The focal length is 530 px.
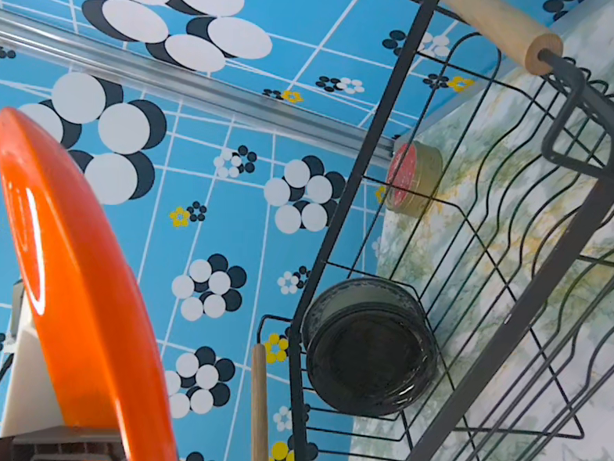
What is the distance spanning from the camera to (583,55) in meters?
0.495

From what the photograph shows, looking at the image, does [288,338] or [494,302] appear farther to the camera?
[288,338]

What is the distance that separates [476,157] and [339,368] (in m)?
0.289

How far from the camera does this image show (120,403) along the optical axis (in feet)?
0.406

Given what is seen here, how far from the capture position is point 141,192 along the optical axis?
0.840m

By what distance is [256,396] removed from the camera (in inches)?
23.40

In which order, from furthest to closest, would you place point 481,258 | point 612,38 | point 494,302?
point 481,258, point 494,302, point 612,38

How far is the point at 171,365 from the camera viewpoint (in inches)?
32.18

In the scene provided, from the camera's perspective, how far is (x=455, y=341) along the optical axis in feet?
1.938

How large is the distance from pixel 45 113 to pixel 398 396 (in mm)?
649

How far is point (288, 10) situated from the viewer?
2.180 ft

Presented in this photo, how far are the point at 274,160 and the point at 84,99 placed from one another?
31.9 cm

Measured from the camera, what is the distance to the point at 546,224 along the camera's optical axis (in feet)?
1.616

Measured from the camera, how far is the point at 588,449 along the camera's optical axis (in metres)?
0.389

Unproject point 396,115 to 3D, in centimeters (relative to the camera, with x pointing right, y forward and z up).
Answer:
(14.8, 86.4, 17.5)

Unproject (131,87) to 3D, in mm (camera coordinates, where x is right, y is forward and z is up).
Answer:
(-281, 856, 216)

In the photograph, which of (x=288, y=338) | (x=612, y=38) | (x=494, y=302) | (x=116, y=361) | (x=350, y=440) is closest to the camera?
(x=116, y=361)

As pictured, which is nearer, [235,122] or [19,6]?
[19,6]

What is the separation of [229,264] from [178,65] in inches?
12.20

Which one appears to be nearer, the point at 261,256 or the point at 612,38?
the point at 612,38

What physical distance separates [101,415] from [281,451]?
0.697 metres

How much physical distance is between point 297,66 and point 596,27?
0.408m

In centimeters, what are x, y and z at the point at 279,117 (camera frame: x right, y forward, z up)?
(-4.4, 90.5, 18.1)
